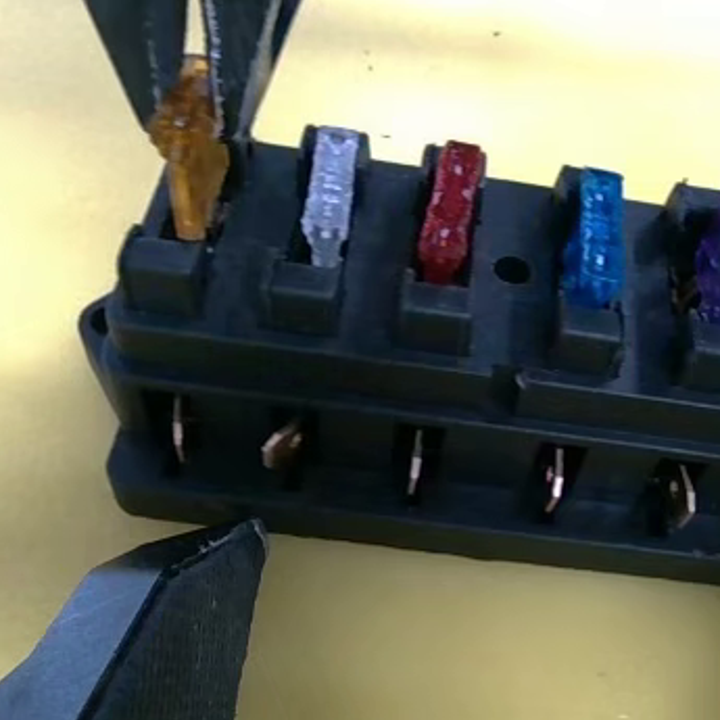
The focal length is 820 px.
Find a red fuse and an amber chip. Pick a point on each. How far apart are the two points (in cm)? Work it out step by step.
Red fuse: pixel (460, 165), depth ≈ 9.3 cm
Amber chip: pixel (182, 130), depth ≈ 8.7 cm
Gap across the image ≈ 3.0 cm
Depth gap = 9.3 - 8.7 = 0.6 cm
Straight-line distance = √(gap across the image² + depth gap²) = √(3.0² + 0.6²) = 3.1 cm
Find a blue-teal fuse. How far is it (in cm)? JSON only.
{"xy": [595, 253], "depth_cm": 9.3}
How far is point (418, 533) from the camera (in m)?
0.108
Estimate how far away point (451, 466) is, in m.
0.106
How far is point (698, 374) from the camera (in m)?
0.095
